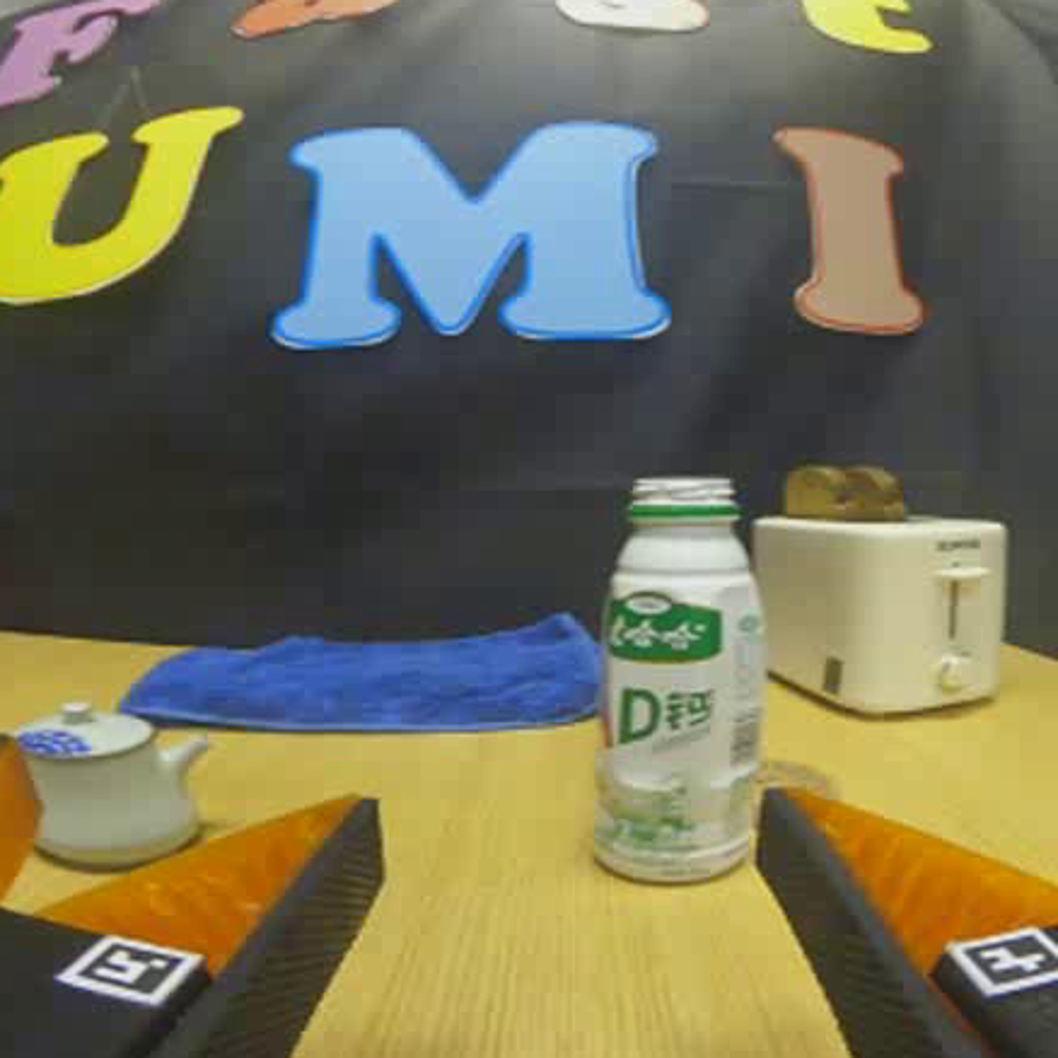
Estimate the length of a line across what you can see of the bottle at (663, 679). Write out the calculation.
Actual size ≈ 6.2 cm
Endpoints: (602, 677), (766, 684)
Size in pixels = sqrt((766 - 602)^2 + (684 - 677)^2) = 164 px
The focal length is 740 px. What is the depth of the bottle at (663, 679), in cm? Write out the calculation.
Distance = focal length * actual size / size in pixels = 740 * 6.2 / 164 = 28.0 cm
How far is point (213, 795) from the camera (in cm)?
34.8
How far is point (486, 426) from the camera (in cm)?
65.9
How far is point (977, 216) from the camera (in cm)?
61.5
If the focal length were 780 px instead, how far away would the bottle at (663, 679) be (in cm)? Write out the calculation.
Distance = focal length * actual size / size in pixels = 780 * 6.2 / 164 = 29.5 cm
